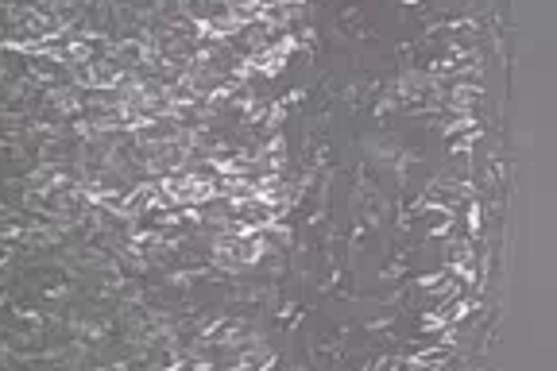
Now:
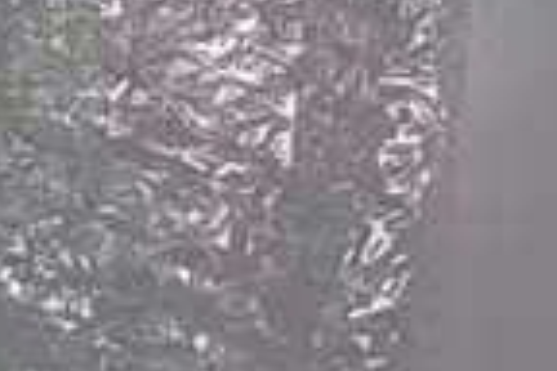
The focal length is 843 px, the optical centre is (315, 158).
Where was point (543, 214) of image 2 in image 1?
[551, 320]
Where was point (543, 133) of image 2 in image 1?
[551, 238]
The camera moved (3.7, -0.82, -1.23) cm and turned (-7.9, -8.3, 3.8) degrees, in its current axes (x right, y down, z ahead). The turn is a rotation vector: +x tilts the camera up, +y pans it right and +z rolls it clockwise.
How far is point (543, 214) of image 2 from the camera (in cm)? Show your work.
In image 1: (551, 320)
Lens distortion: small
With the camera's turn undone = (551, 320) rotated by (7.9, 8.3, -3.8) degrees = (691, 187)
Shift in x = 691 - 543 = 148 px
Pixels from centre = 691 - 315 = 376 px
Depth = (focal length * move right - pixels from centre * move ahead) / shift = (843 * 3.7 - 376 * (-1.23)) / 148 = (3119.1 - (-462.48)) / 148 = 3581.58 / 148 = 24.2 cm
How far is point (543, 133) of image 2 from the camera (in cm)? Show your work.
In image 1: (551, 238)
Lens distortion: small
With the camera's turn undone = (551, 238) rotated by (7.9, 8.3, -3.8) degrees = (690, 102)
Shift in x = 690 - 543 = 147 px
Pixels from centre = 690 - 315 = 375 px
Depth = (focal length * move right - pixels from centre * move ahead) / shift = (843 * 3.7 - 375 * (-1.23)) / 147 = (3119.1 - (-461.25)) / 147 = 3580.35 / 147 = 24.4 cm
